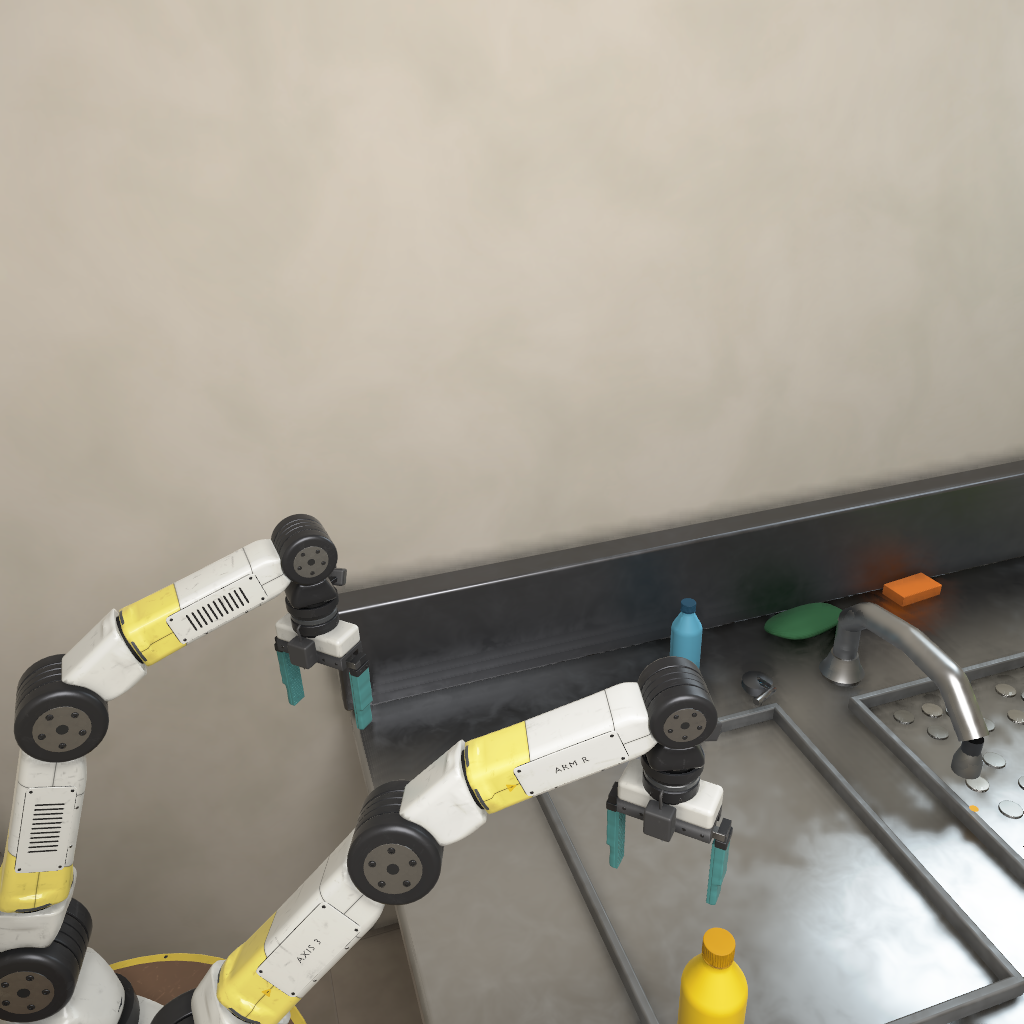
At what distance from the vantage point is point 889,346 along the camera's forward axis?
7.091 feet

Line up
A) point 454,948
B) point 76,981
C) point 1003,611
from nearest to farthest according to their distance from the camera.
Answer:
point 76,981, point 454,948, point 1003,611

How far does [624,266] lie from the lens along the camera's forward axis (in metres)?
1.862

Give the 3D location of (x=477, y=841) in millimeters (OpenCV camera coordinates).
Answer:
(-65, 618, 1688)

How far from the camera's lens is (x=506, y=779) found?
3.130ft

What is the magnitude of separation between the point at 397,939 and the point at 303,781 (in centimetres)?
61.6

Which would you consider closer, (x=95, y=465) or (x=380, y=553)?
(x=95, y=465)

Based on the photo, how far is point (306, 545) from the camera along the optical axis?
3.709ft

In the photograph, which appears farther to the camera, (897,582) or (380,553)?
(897,582)

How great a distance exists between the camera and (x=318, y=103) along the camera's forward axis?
1.555m

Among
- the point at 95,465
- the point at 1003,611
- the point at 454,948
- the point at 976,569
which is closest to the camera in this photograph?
the point at 454,948

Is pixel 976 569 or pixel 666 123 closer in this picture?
pixel 666 123

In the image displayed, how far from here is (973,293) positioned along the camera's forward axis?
2.169m

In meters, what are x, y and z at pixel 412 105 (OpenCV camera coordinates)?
(-0.177, -0.723, 1.602)

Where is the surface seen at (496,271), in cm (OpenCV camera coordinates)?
(-3.1, -47.6, 178.3)

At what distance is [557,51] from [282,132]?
1.702 feet

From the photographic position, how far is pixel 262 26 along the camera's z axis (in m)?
1.480

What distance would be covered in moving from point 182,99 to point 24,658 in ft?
3.719

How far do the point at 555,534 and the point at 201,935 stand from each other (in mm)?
1390

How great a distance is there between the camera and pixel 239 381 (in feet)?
5.654

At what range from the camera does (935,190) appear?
201.0 centimetres

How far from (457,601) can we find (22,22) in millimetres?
1287

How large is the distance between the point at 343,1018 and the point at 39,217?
6.459ft
